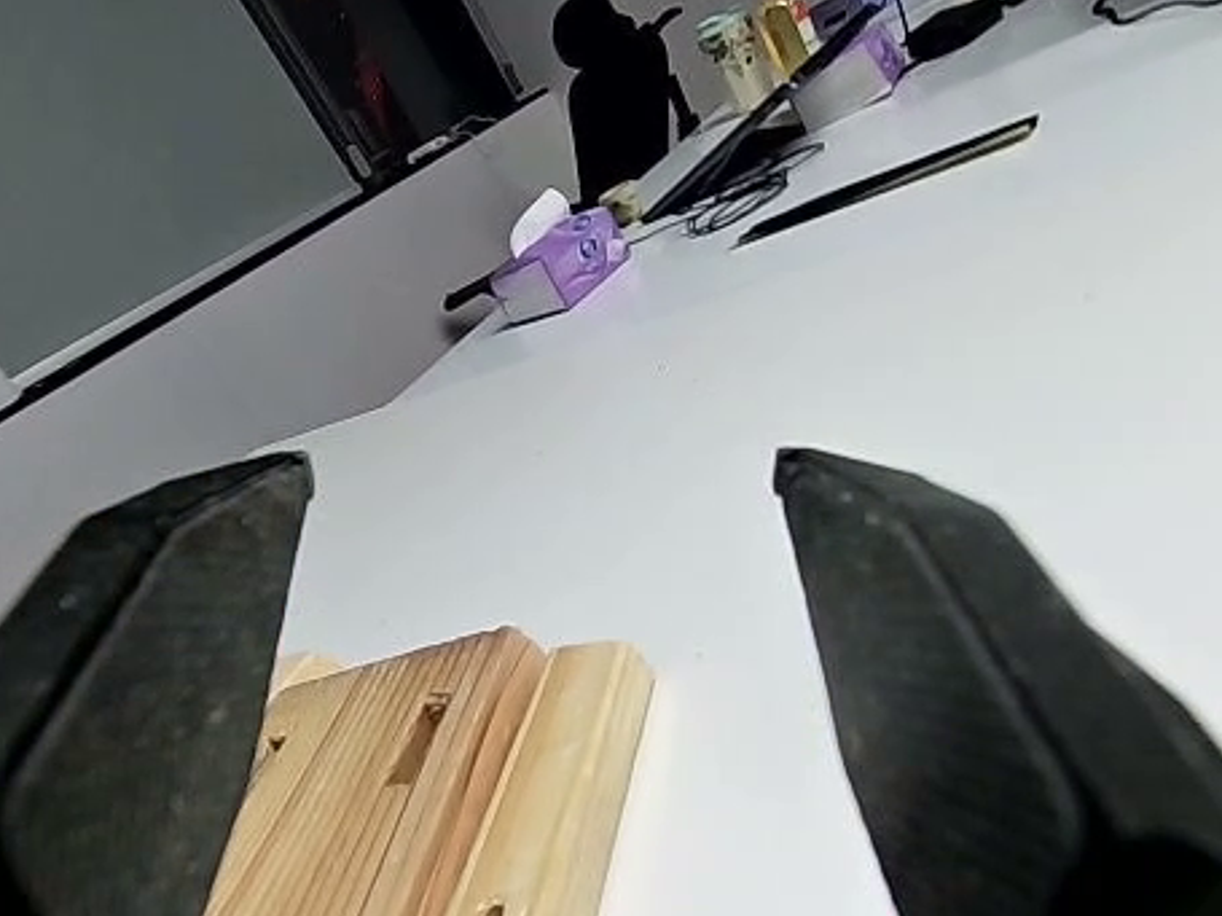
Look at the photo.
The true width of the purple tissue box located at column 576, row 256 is 6.7 cm.
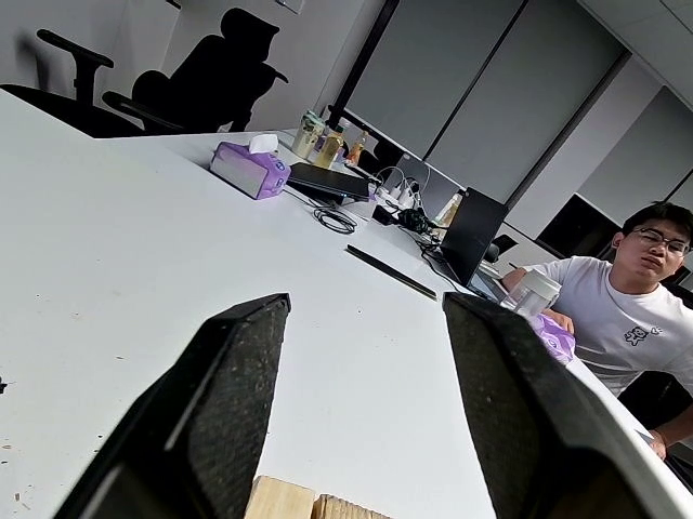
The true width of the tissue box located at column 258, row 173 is 6.6 cm.
